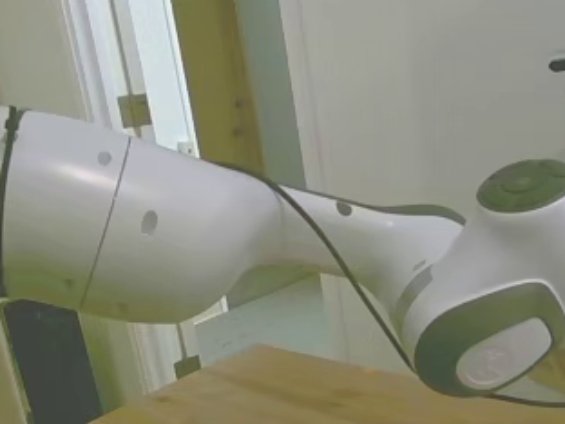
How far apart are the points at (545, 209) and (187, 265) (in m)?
0.227
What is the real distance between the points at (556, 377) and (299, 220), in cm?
28.0
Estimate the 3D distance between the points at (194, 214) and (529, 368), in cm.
25.0
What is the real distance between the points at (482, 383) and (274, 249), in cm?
17.9
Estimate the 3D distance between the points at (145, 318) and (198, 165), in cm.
9.4
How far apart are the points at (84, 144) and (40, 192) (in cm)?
3.8
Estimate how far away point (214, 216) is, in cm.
40.5
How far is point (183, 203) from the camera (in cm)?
39.4
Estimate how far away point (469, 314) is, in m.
0.472
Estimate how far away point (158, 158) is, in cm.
40.1
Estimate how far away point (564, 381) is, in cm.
63.3
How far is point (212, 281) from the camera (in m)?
0.415
